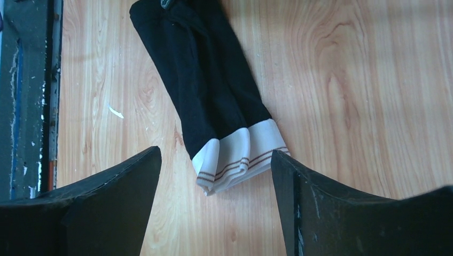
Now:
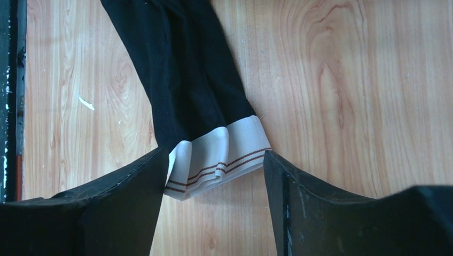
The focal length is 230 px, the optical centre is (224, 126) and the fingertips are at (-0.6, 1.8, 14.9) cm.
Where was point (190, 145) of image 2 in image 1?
[218, 143]
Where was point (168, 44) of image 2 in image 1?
[194, 59]
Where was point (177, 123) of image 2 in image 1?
[205, 124]
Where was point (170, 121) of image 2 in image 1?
[198, 124]
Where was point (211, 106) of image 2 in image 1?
[234, 110]
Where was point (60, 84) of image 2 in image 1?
[92, 96]
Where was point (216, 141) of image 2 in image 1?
[239, 140]
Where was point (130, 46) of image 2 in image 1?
[158, 61]
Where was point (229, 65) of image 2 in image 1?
[247, 76]
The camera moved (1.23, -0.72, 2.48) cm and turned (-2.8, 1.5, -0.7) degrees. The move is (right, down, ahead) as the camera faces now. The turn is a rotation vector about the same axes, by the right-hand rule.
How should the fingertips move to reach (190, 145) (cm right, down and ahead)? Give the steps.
Match in image 1: (218, 143)
Lens distortion: small
Corrected for the turn = (218, 143) rotated by (2.8, -1.5, 0.7) degrees = (212, 132)
Parallax in x = 212 - 190 = 22 px
Pixels from centre = 212 - 224 = -12 px
Depth = (focal length × move right - pixels from centre × move ahead) / parallax = (230 × 1.23 - (-12) × 2.48) / 22 = (282.9 - (-29.76)) / 22 = 312.66 / 22 = 14.2 cm
Right of the camera = (x - centre x) × depth / focal length = (190 - 224) × 14.2 / 230 = -2.1 cm
Down from the camera = (y - centre y) × depth / focal length = (145 - 126) × 14.2 / 230 = 1.2 cm
Offset = (right, down, depth) - fingertips = (-2.1, 1.2, 14.2) - (-0.6, 1.8, 14.9) = (-1.5, -0.6, -0.7) cm
Between the fingers? yes
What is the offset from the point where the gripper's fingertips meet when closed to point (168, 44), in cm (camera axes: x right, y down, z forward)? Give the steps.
Match in image 1: (194, 59)
Lens distortion: small
Corrected for the turn = (194, 59) rotated by (2.8, -1.5, 0.7) degrees = (188, 46)
Parallax in x = 188 - 168 = 20 px
Pixels from centre = 188 - 224 = -36 px
Depth = (focal length × move right - pixels from centre × move ahead) / parallax = (230 × 1.23 - (-36) × 2.48) / 20 = (282.9 - (-89.28)) / 20 = 372.18 / 20 = 18.6 cm
Right of the camera = (x - centre x) × depth / focal length = (168 - 224) × 18.6 / 230 = -4.5 cm
Down from the camera = (y - centre y) × depth / focal length = (44 - 126) × 18.6 / 230 = -6.6 cm
Offset = (right, down, depth) - fingertips = (-4.5, -6.6, 18.6) - (-0.6, 1.8, 14.9) = (-3.9, -8.4, 3.7) cm
Between the fingers? no
